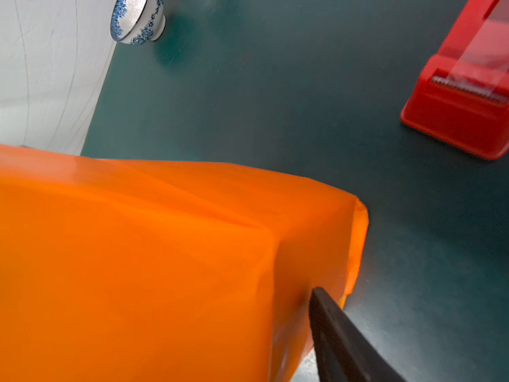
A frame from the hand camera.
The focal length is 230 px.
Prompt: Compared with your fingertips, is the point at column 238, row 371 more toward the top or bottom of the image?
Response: bottom

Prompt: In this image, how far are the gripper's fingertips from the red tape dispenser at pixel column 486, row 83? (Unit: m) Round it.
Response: 0.15

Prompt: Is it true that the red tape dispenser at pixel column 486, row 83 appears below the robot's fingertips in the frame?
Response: no

